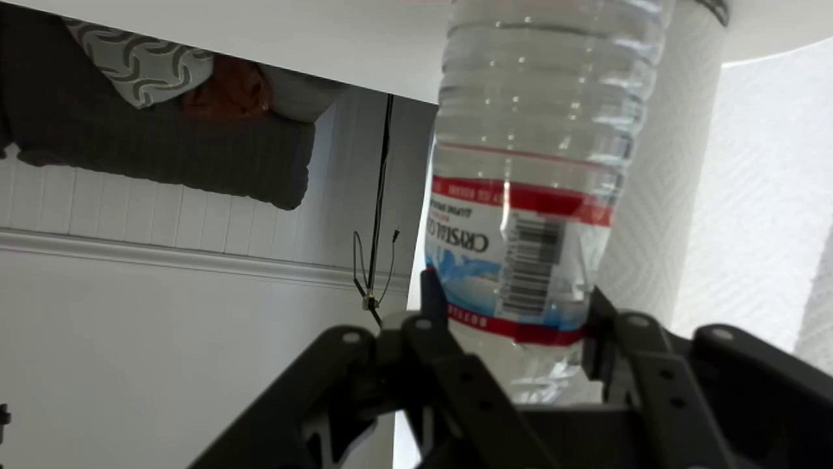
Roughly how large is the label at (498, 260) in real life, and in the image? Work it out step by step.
Physical size ≈ 4.7 cm
Endpoints: (426, 250), (592, 273)
Apparent size = √((592 - 426)² + (273 - 250)²) = 168 px
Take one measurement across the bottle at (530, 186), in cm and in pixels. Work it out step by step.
Physical size ≈ 5.2 cm
Endpoints: (432, 163), (614, 206)
Apparent size = √((614 - 432)² + (206 - 163)²) = 187 px
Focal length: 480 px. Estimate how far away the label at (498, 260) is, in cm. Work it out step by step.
Depth = focal length · physical size / apparent size = 480 · 4.7 / 168 = 13.4 cm
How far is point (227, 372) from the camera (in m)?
1.804
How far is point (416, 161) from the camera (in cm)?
180.1
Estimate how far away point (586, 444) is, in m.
0.085
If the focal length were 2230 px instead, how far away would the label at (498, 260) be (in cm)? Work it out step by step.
Depth = focal length · physical size / apparent size = 2230 · 4.7 / 168 = 62.4 cm
